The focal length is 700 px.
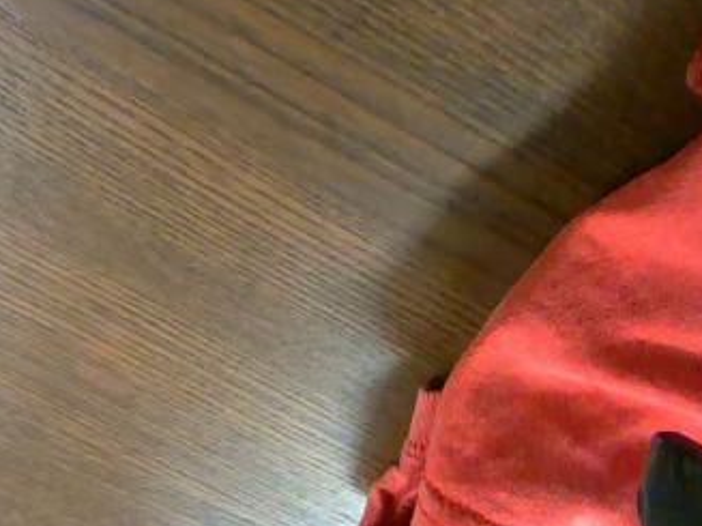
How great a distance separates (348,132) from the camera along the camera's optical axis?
158mm

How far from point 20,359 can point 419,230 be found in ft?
0.364

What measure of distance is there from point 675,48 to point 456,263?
6.8 centimetres

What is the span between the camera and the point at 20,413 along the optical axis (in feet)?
0.624

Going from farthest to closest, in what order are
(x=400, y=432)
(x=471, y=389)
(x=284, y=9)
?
(x=400, y=432) > (x=471, y=389) > (x=284, y=9)

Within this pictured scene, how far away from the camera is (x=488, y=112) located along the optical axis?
6.18 inches

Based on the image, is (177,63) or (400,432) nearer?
(177,63)

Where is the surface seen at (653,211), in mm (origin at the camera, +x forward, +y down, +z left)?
(150, -11, -64)

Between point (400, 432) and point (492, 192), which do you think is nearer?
point (492, 192)

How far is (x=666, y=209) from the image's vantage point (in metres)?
0.150

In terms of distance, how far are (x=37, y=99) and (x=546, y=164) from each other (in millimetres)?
117

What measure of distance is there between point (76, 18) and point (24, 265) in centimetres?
6.3

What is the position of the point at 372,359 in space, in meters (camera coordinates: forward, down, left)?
(0.185, 0.025, -0.005)

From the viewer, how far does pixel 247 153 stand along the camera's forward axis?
159mm

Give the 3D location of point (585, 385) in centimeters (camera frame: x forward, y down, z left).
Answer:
(16.4, 2.8, -5.3)

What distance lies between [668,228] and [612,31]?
0.044 metres

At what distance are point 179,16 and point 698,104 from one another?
116mm

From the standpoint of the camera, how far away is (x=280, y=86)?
153mm

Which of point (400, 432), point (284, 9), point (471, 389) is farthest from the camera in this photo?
point (400, 432)

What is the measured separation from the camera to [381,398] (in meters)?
0.191

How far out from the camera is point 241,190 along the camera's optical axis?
163mm

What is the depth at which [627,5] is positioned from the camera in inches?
5.82
